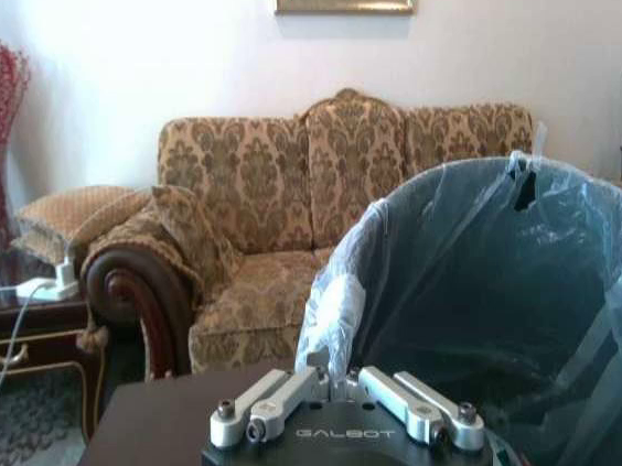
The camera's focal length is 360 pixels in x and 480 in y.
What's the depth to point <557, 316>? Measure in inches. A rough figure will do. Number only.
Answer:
11
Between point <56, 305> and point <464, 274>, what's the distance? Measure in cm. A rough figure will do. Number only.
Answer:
143
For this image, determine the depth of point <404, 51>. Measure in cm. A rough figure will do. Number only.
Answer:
215
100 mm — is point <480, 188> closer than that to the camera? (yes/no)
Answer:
No
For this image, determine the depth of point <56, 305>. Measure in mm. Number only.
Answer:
1272
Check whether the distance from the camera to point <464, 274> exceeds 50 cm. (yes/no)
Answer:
No
